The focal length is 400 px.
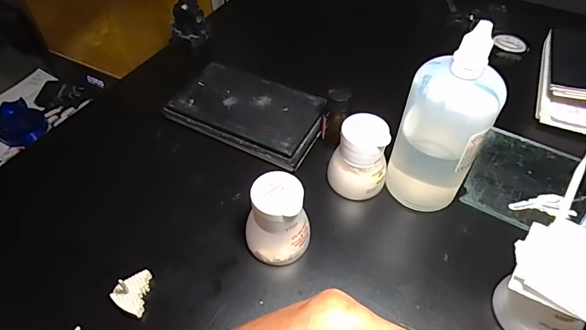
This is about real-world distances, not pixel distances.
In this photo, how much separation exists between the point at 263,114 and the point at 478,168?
203 mm

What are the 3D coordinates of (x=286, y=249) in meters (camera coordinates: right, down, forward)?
(-0.006, 0.064, 0.311)

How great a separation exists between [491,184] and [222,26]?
42.2 cm

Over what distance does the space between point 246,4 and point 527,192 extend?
460mm

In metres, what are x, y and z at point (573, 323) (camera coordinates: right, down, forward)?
(0.169, 0.096, 0.259)

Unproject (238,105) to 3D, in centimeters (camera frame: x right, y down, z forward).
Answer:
(-5.5, -6.0, 40.1)

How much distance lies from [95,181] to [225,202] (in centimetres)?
23.1

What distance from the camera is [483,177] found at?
368mm

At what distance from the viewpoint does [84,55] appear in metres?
0.70

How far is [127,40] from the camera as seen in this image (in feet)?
1.96

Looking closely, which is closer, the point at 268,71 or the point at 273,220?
the point at 273,220

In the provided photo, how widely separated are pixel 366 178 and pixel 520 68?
24.7 centimetres

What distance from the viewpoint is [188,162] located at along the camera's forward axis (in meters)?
0.38

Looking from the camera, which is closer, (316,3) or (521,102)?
(521,102)

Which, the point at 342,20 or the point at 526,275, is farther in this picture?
the point at 342,20

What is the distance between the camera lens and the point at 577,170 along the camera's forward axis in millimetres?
371

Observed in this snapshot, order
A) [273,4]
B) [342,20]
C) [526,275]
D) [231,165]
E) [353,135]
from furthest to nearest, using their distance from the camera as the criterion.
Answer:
[342,20] → [273,4] → [231,165] → [353,135] → [526,275]

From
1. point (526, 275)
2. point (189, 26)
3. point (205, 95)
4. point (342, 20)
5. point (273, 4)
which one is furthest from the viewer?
point (342, 20)

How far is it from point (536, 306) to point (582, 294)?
0.04 meters

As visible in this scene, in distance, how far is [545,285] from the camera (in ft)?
0.80

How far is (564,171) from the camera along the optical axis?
0.37 m

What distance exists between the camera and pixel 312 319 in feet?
0.54

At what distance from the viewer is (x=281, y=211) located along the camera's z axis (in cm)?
27.7
